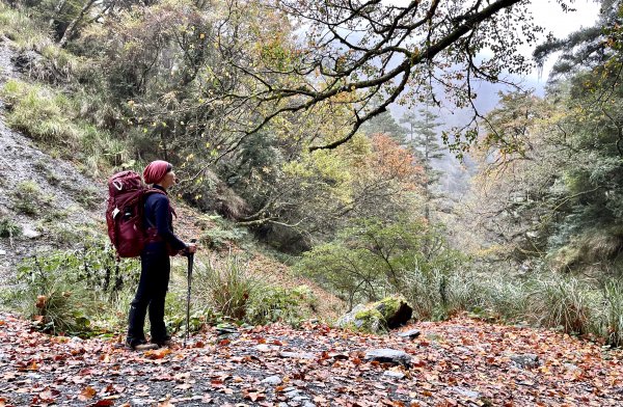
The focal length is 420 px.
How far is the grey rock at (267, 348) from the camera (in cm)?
392.0
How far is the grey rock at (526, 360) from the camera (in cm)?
518.0
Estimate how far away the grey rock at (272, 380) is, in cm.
298.6
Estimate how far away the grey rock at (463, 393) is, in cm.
359.0
